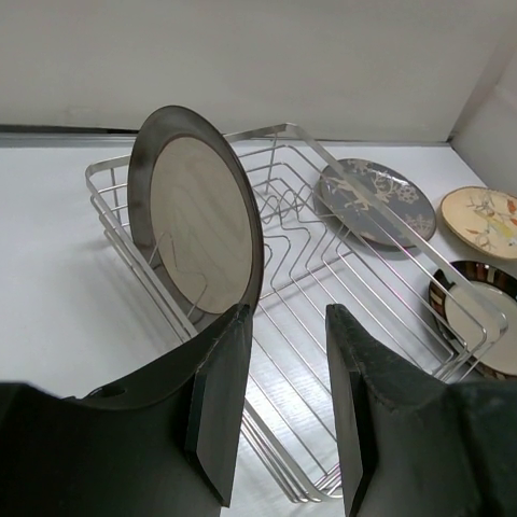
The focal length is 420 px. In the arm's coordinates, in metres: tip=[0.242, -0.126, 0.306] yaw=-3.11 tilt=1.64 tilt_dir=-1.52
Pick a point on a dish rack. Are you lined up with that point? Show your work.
Dish rack: pixel (320, 264)
Spot straight below the gripper: (198, 509)
Error right in the image ≈ 0.118 m
Error up in the image ≈ 0.315 m
Image right, in the arm's axes = (cos(yaw), sin(yaw)) = (cos(-3.11), sin(-3.11)) = (-1.000, -0.032)
Image up, in the arm's axes = (-sin(yaw), cos(yaw)) = (0.032, -1.000)
Move = error right · image right + error up · image up = 0.118 · (-1.000, -0.032) + 0.315 · (0.032, -1.000) = (-0.108, -0.319) m
Target = tip + move = (0.242, -0.126) + (-0.108, -0.319) = (0.134, -0.445) m
Distance to move = √((-0.108)² + (-0.319)²) = 0.337 m
Lined up (within 0.02 m)? 0.337 ≥ 0.02, so no
